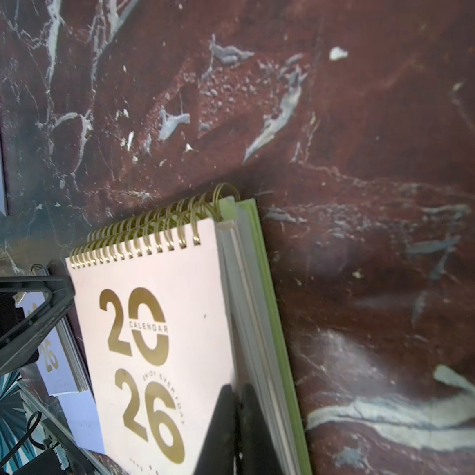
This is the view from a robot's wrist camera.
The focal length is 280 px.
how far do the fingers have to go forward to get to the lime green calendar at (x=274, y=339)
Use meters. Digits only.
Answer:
0.025
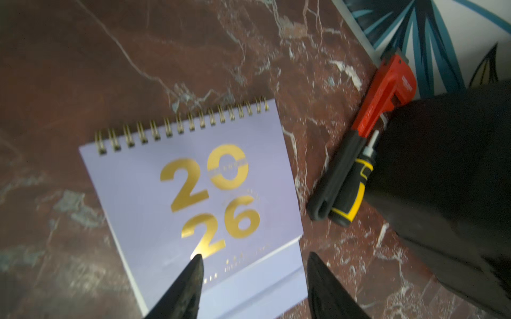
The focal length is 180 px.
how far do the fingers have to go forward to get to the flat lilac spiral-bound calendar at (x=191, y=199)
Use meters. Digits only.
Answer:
0.052
